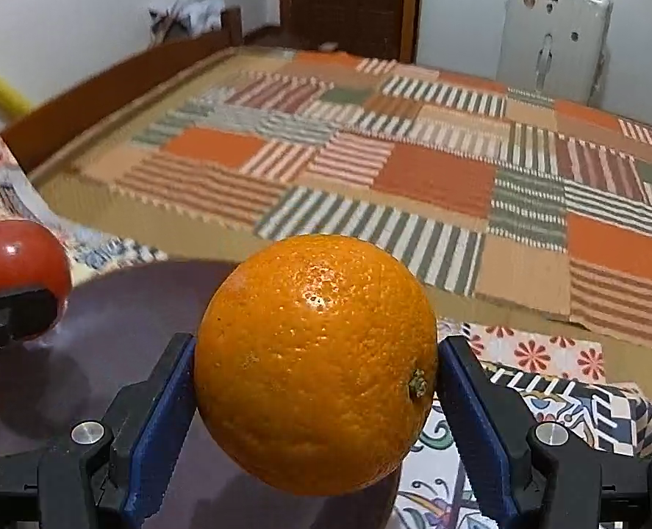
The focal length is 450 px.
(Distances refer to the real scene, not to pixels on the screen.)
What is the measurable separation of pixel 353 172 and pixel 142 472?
2.207ft

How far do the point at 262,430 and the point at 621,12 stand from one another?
2050mm

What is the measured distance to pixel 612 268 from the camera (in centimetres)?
54.6

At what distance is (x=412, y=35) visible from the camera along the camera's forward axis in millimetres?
1792

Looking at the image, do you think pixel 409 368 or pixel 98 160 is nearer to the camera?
pixel 409 368

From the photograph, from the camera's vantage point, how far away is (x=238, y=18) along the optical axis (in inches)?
46.91

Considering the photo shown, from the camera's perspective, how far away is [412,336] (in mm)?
102

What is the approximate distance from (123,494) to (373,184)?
649mm

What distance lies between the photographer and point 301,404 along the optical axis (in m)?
0.090

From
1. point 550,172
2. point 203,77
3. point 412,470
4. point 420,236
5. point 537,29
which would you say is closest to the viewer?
point 412,470

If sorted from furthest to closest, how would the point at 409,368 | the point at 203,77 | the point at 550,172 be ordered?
the point at 203,77 > the point at 550,172 > the point at 409,368

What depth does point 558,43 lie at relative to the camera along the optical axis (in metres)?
1.273

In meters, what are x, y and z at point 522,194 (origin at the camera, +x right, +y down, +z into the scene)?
(0.317, -0.109, 0.677)

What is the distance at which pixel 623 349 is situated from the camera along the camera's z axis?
0.446 m

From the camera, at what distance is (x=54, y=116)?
0.719m

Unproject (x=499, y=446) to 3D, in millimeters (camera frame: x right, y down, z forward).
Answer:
(32, 34, 74)

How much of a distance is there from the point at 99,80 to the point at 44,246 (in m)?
0.838

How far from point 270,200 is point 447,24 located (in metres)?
1.546

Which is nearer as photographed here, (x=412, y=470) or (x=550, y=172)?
(x=412, y=470)

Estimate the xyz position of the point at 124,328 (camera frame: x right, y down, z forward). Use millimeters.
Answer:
(-102, 34, 215)

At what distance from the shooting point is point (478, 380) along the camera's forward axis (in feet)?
0.307

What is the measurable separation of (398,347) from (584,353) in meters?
0.451

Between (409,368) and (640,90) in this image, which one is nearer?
(409,368)
